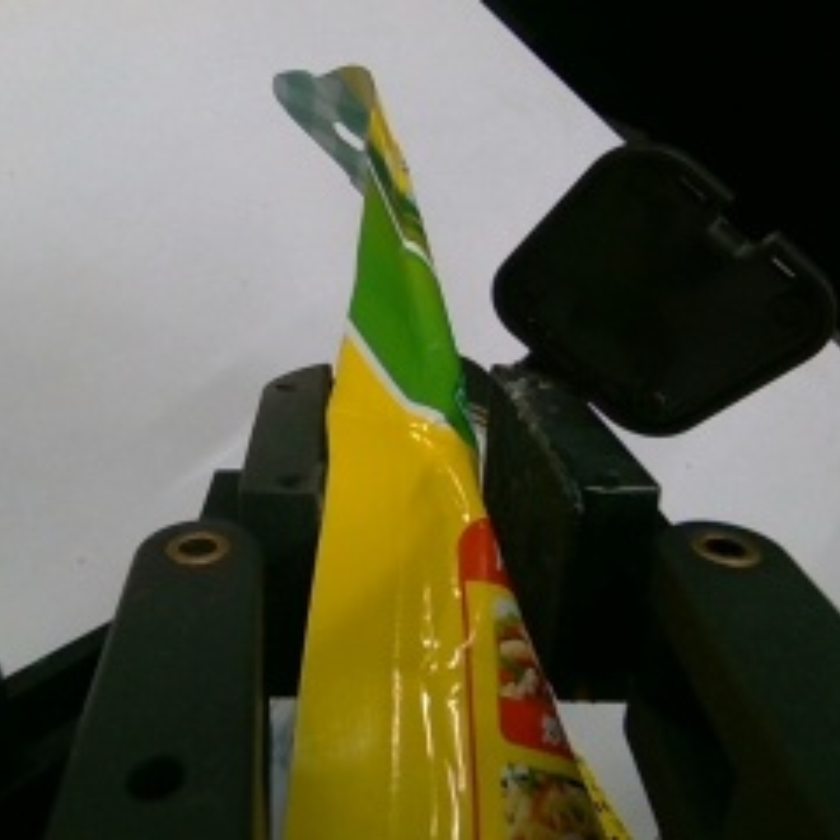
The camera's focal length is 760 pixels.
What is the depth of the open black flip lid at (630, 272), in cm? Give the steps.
Actual size ≈ 7.0 cm
Endpoints: (557, 211), (760, 383)
Size in the image = √((760 - 557)² + (383 - 211)²) = 266 px
Depth = focal length × actual size / size in the image = 760 × 7.0 / 266 = 20.0 cm
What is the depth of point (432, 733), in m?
0.072
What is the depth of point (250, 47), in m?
0.371
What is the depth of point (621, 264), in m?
0.202
